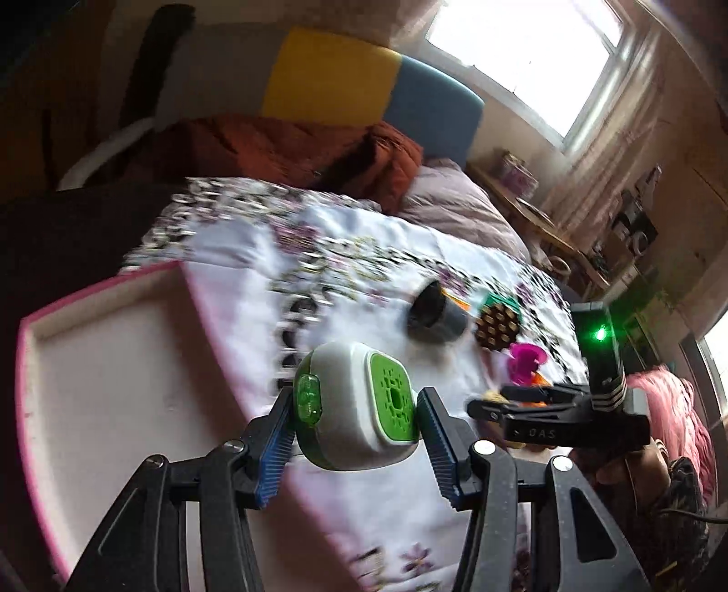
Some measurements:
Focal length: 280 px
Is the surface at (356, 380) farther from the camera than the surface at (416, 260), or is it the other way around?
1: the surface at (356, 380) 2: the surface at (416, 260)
2
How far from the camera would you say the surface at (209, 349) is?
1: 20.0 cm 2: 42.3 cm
1
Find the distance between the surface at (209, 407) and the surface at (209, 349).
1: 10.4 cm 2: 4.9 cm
2
